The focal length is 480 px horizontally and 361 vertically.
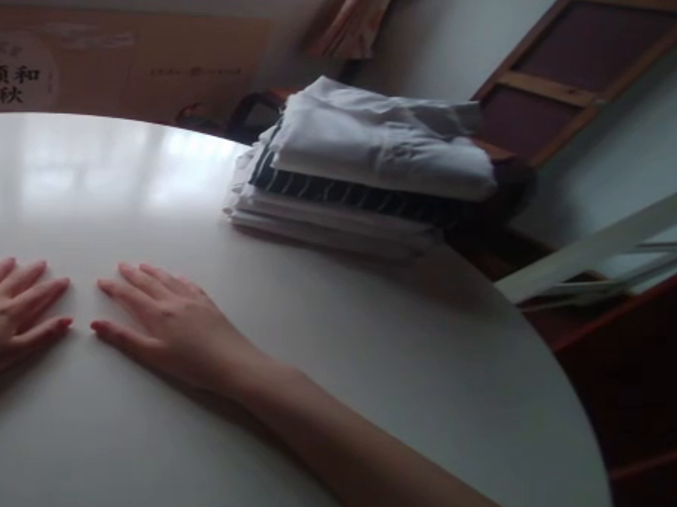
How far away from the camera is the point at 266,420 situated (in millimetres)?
331

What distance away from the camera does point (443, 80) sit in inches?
71.32

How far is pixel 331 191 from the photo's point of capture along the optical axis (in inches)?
19.52

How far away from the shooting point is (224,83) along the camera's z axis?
5.828 feet

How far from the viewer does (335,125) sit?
1.618ft

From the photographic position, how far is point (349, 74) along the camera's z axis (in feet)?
6.645

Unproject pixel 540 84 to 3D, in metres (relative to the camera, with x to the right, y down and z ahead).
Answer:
(0.518, -0.638, 1.729)

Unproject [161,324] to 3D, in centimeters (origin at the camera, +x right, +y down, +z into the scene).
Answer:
(-11.1, 6.9, 33.6)

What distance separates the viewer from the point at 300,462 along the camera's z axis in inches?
12.87

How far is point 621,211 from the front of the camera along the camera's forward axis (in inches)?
68.07

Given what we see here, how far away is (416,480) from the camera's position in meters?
0.323

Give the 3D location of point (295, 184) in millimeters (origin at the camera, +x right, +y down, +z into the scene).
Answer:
(-33, -85, 495)
